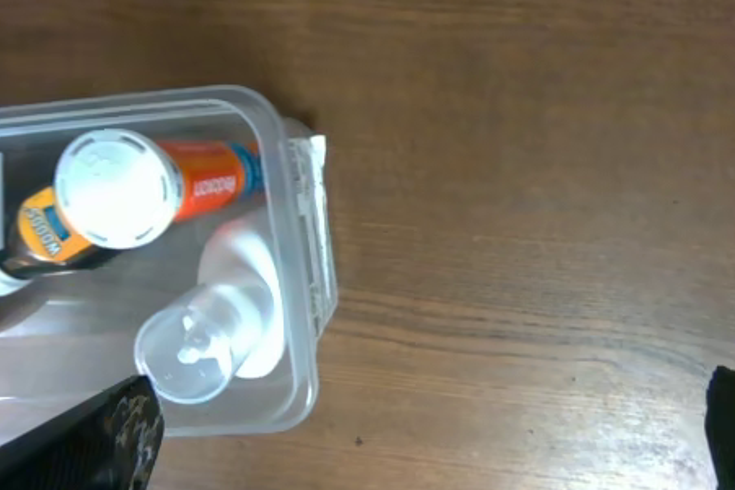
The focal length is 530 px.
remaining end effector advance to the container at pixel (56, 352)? around 7.2 in
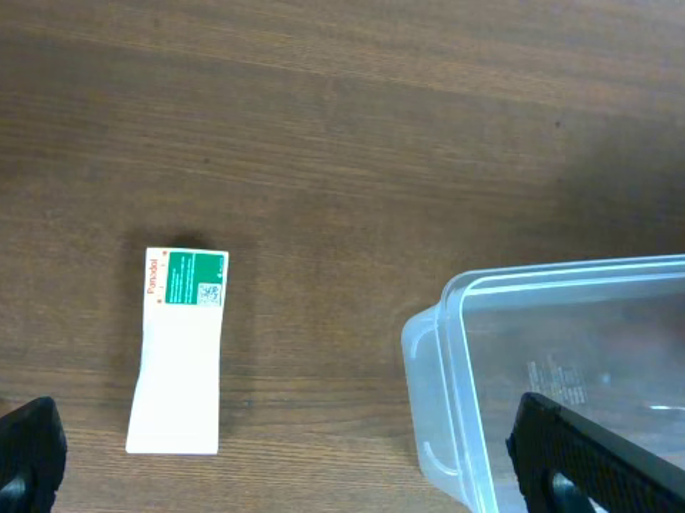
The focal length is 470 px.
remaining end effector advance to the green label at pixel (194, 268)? around 7.2 in
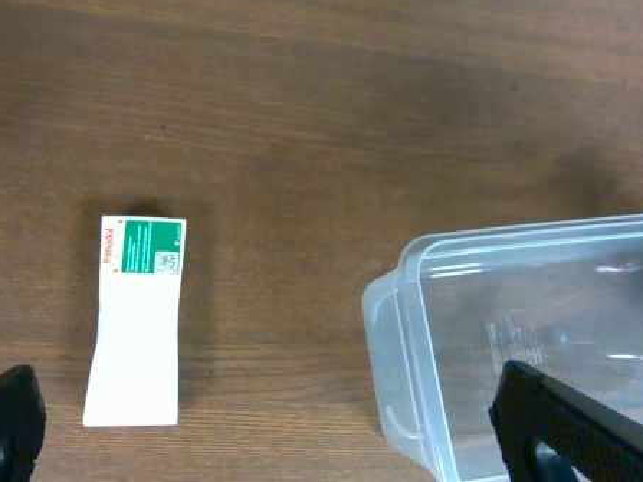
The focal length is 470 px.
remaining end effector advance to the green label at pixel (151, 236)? around 7.1 in
